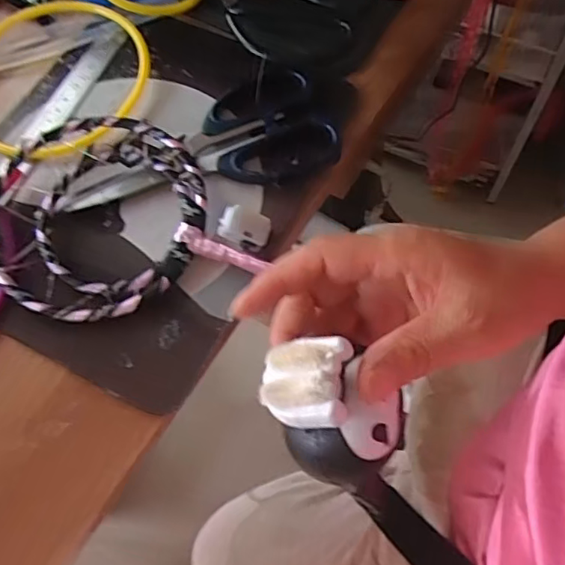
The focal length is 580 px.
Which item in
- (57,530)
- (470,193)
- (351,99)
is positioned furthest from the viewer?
(470,193)

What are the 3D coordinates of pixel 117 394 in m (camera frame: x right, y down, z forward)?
(-0.088, 0.059, 0.318)

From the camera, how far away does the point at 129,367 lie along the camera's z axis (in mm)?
322

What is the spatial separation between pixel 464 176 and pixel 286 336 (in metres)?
0.942

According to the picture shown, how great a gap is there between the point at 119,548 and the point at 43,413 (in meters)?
0.698

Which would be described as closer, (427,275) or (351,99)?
(427,275)

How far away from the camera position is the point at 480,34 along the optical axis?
794 millimetres

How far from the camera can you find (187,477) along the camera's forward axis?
0.952m

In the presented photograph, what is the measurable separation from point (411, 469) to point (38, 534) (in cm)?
30.7

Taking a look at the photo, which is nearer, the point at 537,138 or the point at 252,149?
the point at 252,149

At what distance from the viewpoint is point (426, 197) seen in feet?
3.791

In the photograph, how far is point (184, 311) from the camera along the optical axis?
1.091 ft

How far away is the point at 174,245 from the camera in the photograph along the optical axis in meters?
0.335

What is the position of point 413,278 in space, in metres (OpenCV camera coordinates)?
(0.055, -0.002, 0.242)

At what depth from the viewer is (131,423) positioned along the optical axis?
0.313m

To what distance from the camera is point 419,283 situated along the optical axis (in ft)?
0.796

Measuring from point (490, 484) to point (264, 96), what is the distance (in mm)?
316

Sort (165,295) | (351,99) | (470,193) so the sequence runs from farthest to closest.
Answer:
(470,193) > (351,99) > (165,295)

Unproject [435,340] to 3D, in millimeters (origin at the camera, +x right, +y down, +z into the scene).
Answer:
(61, 23, 229)

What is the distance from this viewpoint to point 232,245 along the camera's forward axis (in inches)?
13.30

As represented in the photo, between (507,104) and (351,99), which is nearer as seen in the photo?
(351,99)

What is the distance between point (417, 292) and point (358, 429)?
0.062m

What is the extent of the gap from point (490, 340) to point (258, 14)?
0.285m
